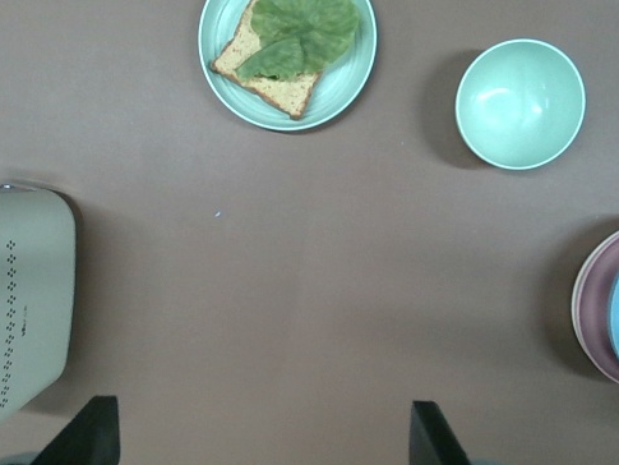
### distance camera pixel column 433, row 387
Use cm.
61.1cm

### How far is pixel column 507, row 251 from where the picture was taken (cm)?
59.5cm

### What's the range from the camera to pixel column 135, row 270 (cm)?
60.4cm

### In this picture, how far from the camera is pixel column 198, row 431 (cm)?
62.2cm

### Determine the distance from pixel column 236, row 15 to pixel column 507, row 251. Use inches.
16.4in

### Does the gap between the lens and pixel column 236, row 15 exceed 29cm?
Yes

